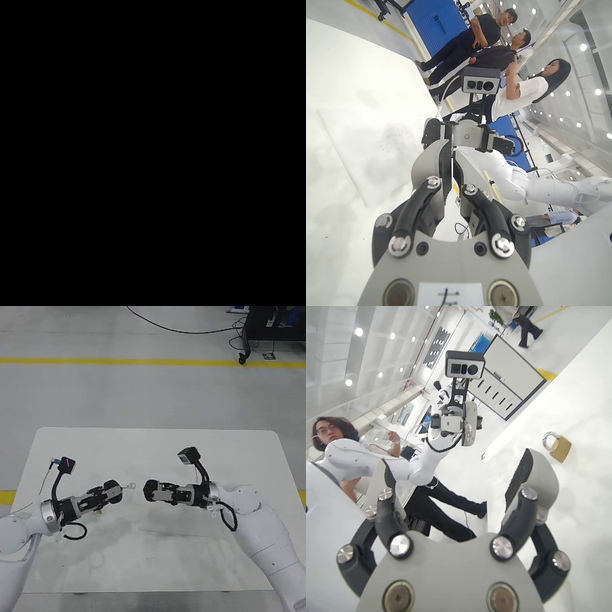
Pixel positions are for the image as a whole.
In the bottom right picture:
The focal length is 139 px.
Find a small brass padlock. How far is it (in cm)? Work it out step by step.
Pixel: (559, 445)
Endpoints: (549, 454), (563, 436)
Apparent size = √((563 - 549)² + (454 - 436)²) = 23 px
Real size ≈ 4.5 cm
Distance = focal length · real size / apparent size = 139 · 4.5 / 23 = 27.2 cm
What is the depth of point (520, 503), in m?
0.07
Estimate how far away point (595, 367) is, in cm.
30.8
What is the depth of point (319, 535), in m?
0.26
